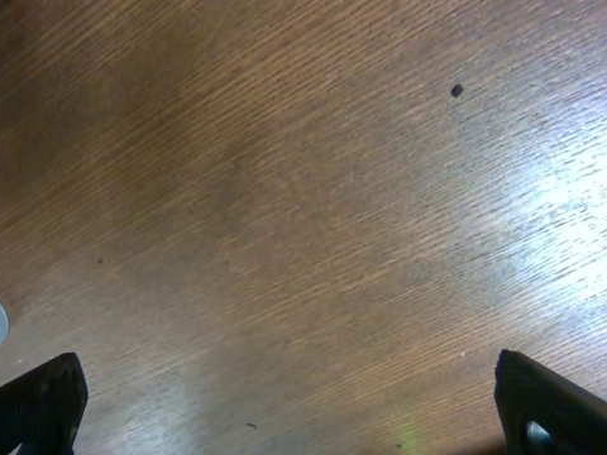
depth reading for pixel (390, 311): 0.200 m
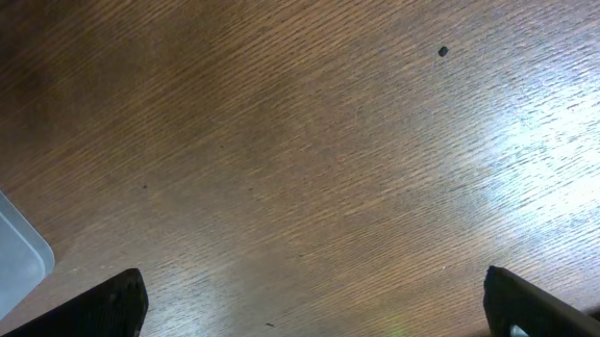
depth reading for pixel (564, 327): 0.062 m
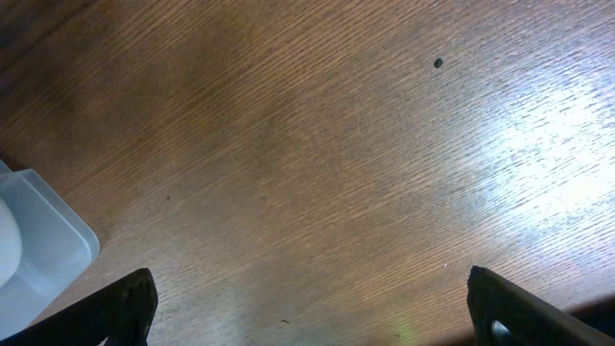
depth reading for pixel (189, 217): 0.206 m
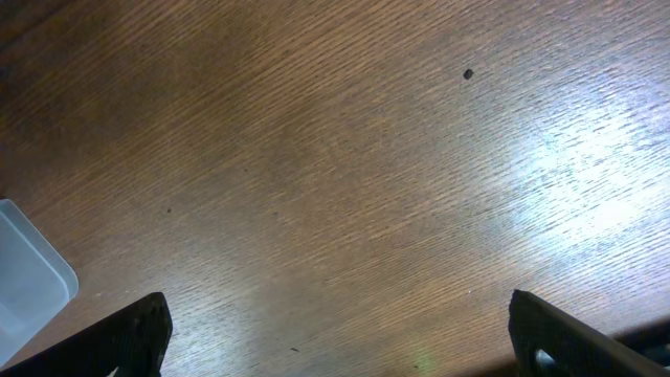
depth reading for pixel (124, 134): 0.186 m
